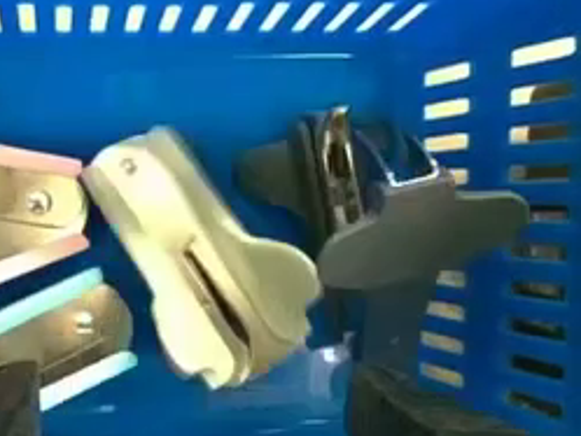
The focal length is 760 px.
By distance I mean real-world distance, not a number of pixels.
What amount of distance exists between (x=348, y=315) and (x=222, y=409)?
1.43 inches

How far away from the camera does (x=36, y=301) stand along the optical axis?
0.144 meters

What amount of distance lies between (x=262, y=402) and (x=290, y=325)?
0.037m

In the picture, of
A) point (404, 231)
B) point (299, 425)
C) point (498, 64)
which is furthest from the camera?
point (299, 425)

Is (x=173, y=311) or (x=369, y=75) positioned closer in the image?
(x=173, y=311)

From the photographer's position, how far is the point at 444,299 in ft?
0.577

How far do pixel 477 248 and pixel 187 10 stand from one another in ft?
0.228

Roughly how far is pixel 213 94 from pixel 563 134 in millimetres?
70

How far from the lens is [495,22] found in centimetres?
15.9

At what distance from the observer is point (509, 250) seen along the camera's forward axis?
159 mm

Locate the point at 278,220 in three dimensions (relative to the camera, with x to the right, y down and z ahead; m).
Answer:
(-0.003, 0.001, 0.177)

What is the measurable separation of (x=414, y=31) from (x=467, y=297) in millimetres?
57

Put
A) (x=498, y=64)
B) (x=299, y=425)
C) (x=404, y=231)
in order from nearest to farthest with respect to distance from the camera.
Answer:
(x=404, y=231), (x=498, y=64), (x=299, y=425)

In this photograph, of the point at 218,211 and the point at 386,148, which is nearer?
the point at 218,211

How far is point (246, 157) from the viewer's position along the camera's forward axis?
16.9 centimetres

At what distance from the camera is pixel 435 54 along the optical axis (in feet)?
0.579

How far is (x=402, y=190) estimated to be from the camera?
5.48 inches

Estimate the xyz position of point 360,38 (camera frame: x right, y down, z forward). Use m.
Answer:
(0.014, -0.038, 0.172)

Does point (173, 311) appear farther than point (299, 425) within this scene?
No

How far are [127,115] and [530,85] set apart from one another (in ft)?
0.260

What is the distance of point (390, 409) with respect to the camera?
0.092m

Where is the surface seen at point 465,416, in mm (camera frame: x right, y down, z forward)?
(20, 23, 91)

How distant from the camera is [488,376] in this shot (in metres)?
0.162
